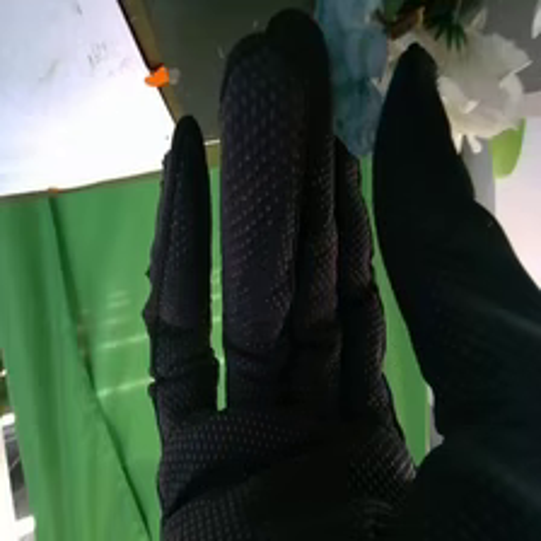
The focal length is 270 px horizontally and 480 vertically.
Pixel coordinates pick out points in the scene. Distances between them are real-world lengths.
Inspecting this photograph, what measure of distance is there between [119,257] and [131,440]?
0.466 m

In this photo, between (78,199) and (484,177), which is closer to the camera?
(78,199)

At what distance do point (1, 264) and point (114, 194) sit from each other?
428mm

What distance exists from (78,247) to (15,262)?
213 millimetres

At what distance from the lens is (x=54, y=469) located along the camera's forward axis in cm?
114.9

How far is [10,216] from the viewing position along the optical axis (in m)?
1.049

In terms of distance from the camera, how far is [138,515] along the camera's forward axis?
1.236 metres

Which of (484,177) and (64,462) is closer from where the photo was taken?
(64,462)

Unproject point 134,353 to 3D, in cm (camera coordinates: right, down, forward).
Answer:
(-61.0, 21.0, 119.1)

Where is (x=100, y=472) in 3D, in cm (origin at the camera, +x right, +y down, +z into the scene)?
(-75.3, 49.9, 117.8)

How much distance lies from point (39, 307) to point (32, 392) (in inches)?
7.80

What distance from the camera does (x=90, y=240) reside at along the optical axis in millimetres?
1134

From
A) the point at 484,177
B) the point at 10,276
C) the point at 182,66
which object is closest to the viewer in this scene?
the point at 182,66

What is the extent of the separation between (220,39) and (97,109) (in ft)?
0.307

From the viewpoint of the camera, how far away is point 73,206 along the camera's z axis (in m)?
1.121

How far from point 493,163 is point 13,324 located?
319.6 centimetres

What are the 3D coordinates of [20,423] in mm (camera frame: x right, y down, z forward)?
(-1032, 357, 1106)

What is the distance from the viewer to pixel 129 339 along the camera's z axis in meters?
1.182

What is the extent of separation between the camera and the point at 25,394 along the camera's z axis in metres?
1.105

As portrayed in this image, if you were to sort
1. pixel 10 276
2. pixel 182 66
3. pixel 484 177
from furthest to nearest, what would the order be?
pixel 484 177 → pixel 10 276 → pixel 182 66

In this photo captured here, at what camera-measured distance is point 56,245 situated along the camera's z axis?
110.8 cm

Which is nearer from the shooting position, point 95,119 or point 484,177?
point 95,119

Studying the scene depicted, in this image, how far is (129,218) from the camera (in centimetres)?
115.1
